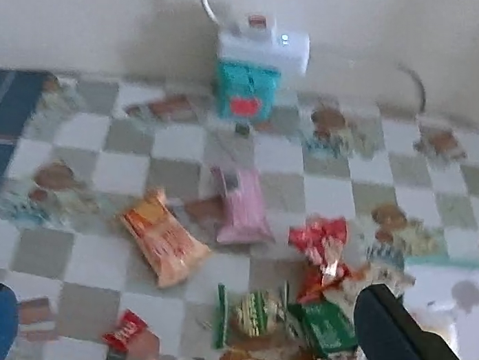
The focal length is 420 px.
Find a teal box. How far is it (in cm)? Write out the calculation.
Location: (244, 89)
Opposite edges: (216, 88), (274, 96)
Apparent size = √((274 − 216)² + (96 − 88)²) = 59 px
Real size ≈ 7.5 cm
Distance from the camera = focal length × real size ÷ apparent size = 420 × 7.5 ÷ 59 = 53.4 cm
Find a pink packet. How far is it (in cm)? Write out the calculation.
Location: (240, 185)
Opposite edges: (240, 169), (245, 242)
Apparent size = √((245 − 240)² + (242 − 169)²) = 73 px
Real size ≈ 8.3 cm
Distance from the camera = focal length × real size ÷ apparent size = 420 × 8.3 ÷ 73 = 47.8 cm
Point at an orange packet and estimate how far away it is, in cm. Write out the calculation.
Location: (171, 250)
Opposite edges: (133, 204), (188, 274)
Apparent size = √((188 − 133)² + (274 − 204)²) = 89 px
Real size ≈ 9.6 cm
Distance from the camera = focal length × real size ÷ apparent size = 420 × 9.6 ÷ 89 = 45.3 cm
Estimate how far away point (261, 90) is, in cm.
52.3
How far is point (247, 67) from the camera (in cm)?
51.9
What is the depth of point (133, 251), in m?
0.456
